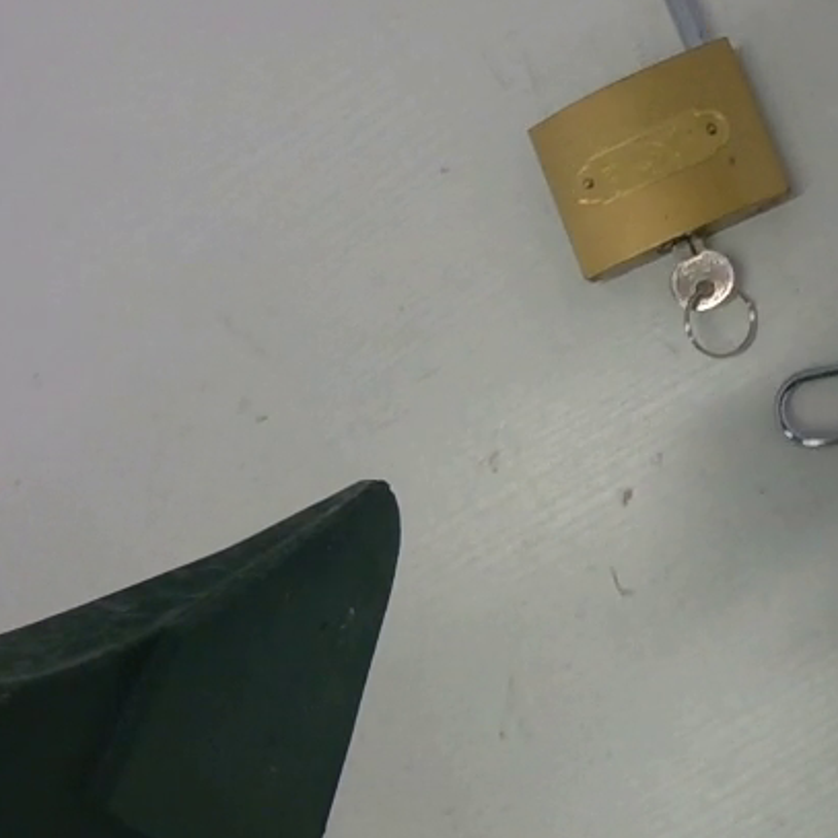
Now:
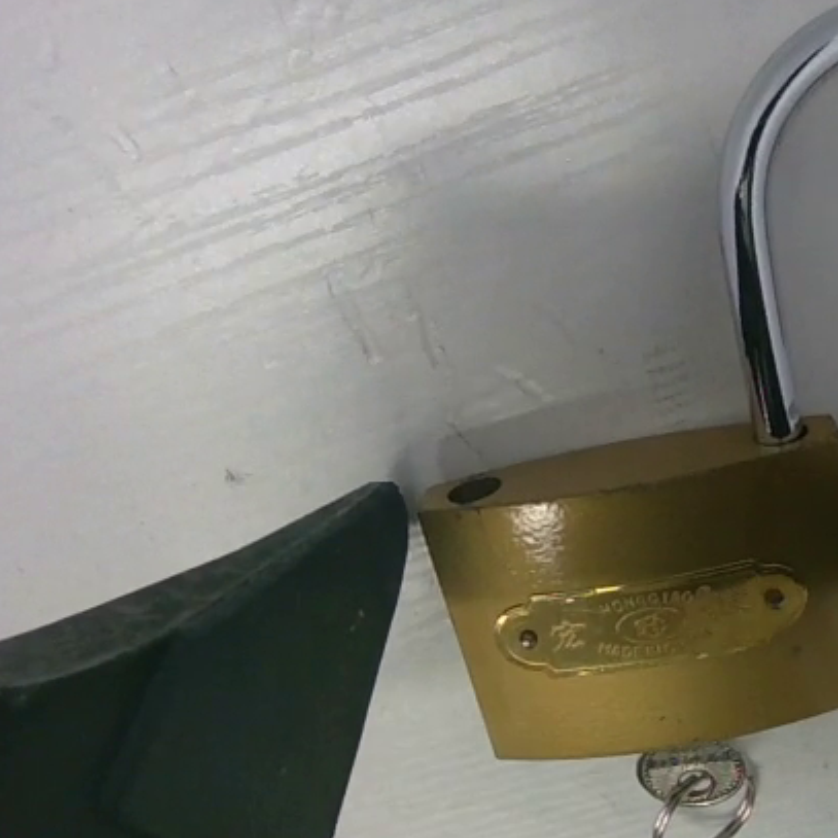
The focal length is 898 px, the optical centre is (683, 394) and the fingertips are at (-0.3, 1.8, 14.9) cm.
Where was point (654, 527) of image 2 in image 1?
[639, 97]
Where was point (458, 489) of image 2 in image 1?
[545, 120]
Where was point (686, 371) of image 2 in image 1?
[655, 48]
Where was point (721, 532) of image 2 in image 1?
[674, 93]
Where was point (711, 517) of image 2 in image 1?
[667, 86]
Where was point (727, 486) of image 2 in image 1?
[672, 67]
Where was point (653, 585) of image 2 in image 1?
[646, 133]
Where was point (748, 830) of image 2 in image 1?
[759, 340]
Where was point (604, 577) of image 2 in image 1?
[621, 135]
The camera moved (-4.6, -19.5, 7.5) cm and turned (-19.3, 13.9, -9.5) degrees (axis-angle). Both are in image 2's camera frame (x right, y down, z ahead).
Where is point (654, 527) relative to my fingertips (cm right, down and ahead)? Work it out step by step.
Same point in image 1: (639, 97)
Lens distortion: small
Corrected for the turn = (639, 97) rotated by (19.3, -13.9, 9.5) degrees = (473, -345)
Disparity in y = -345 - 527 = -872 px
Pixels from centre = -345 - 394 = -739 px
Depth = (focal length * move down - pixels from centre * move ahead) / disparity = (898 * (-19.5) - (-739) * 7.5) / (-872) = (-17511 - (-5542.5)) / (-872) = -11968.5 / (-872) = 13.7 cm
Right of the camera = (x - centre x) * depth / focal length = (654 - 683) * 13.7 / 898 = -0.4 cm
Down from the camera = (y - centre y) * depth / focal length = (527 - 394) * 13.7 / 898 = 2.0 cm
Offset = (right, down, depth) - fingertips = (-0.4, 2.0, 13.7) - (-0.3, 1.8, 14.9) = (-0.1, 0.2, -1.2) cm
If I closed now, would that point be between the fingertips? yes
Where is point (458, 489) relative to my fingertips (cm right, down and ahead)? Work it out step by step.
Same point in image 1: (545, 120)
Lens distortion: small
Corrected for the turn = (545, 120) rotated by (19.3, -13.9, 9.5) degrees = (346, -350)
Disparity in y = -350 - 489 = -839 px
Pixels from centre = -350 - 394 = -744 px
Depth = (focal length * move down - pixels from centre * move ahead) / disparity = (898 * (-19.5) - (-744) * 7.5) / (-839) = (-17511 - (-5580)) / (-839) = -11931 / (-839) = 14.2 cm
Right of the camera = (x - centre x) * depth / focal length = (458 - 683) * 14.2 / 898 = -3.6 cm
Down from the camera = (y - centre y) * depth / focal length = (489 - 394) * 14.2 / 898 = 1.5 cm
Offset = (right, down, depth) - fingertips = (-3.6, 1.5, 14.2) - (-0.3, 1.8, 14.9) = (-3.3, -0.3, -0.7) cm
If I closed now, would that point be between the fingertips? maybe
